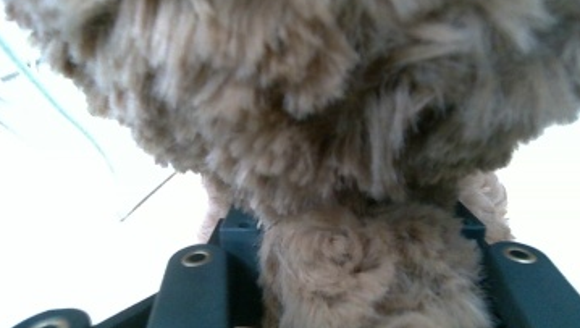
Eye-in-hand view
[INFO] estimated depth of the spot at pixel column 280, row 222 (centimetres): 7
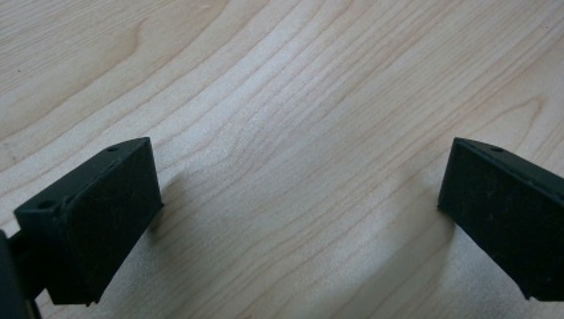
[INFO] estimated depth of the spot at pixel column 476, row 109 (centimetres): 11
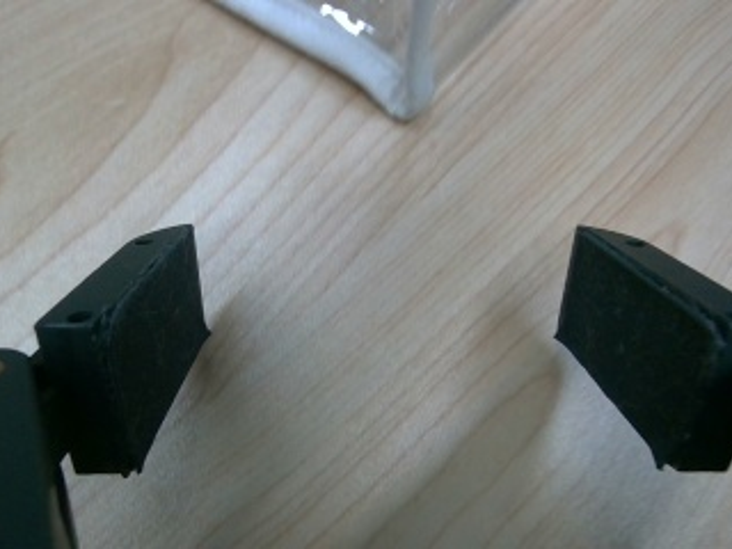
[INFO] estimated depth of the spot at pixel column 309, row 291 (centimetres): 11
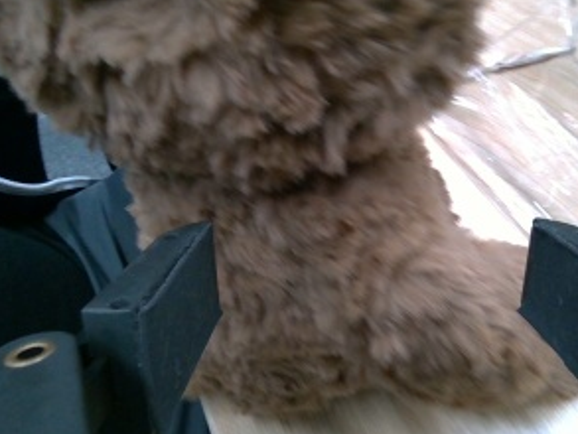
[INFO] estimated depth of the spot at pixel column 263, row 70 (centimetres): 10
